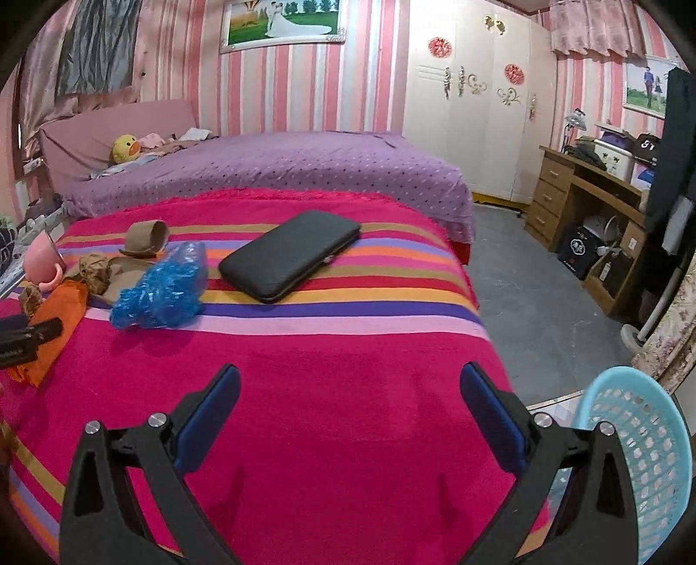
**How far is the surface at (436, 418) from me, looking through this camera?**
Around 5.5 inches.

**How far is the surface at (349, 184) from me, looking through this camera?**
Around 35.0 inches.

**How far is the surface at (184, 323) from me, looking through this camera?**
Around 7.3 inches.

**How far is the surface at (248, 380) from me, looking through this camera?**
Around 6.1 inches.

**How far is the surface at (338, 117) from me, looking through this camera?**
Around 94.2 inches.

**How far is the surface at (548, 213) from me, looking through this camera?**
Around 61.5 inches.

